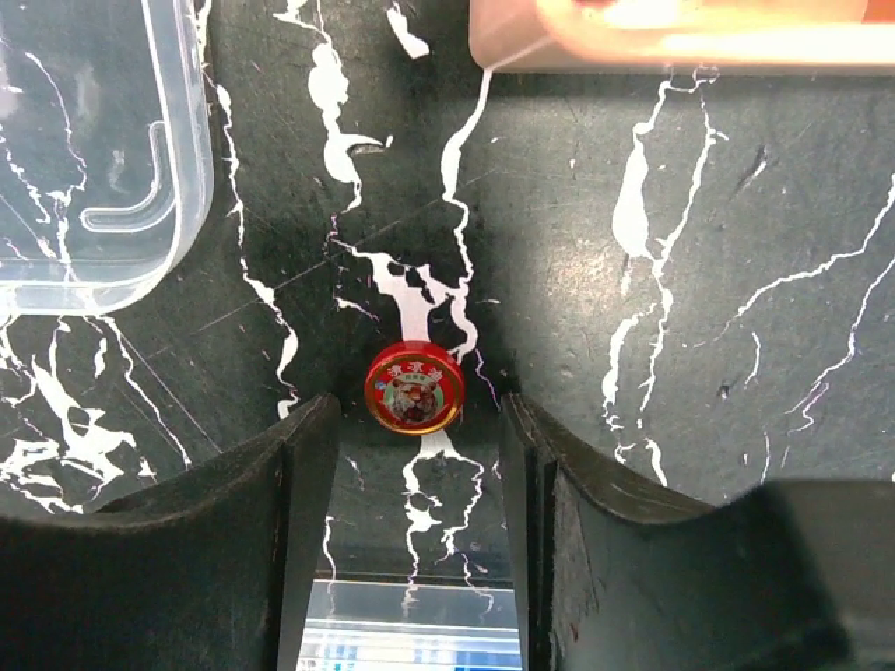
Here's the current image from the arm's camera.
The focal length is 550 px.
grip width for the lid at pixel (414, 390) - 1 inch
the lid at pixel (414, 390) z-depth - 6 inches
